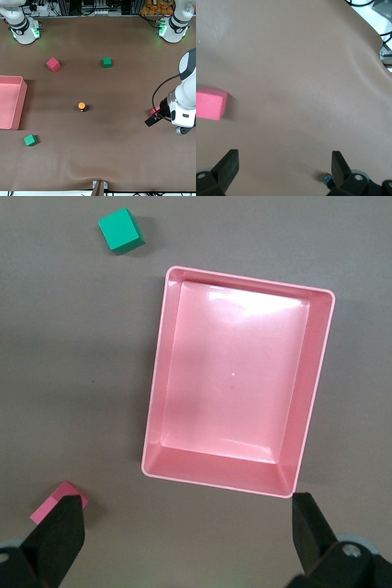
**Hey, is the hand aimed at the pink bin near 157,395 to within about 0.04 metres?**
No

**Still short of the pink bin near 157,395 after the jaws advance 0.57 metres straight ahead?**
No

